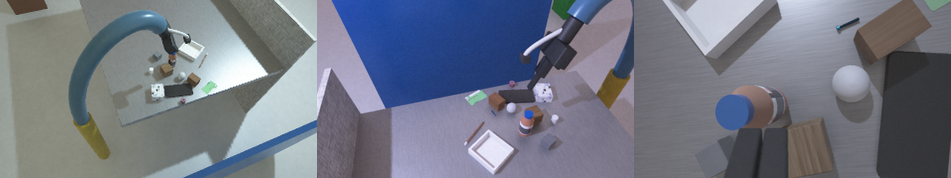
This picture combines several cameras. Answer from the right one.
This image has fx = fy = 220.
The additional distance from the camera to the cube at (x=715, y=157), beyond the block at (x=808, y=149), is 1.4 inches.
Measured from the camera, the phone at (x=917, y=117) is 9.9 inches away.
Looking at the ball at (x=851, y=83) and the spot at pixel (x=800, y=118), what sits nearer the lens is the ball at (x=851, y=83).
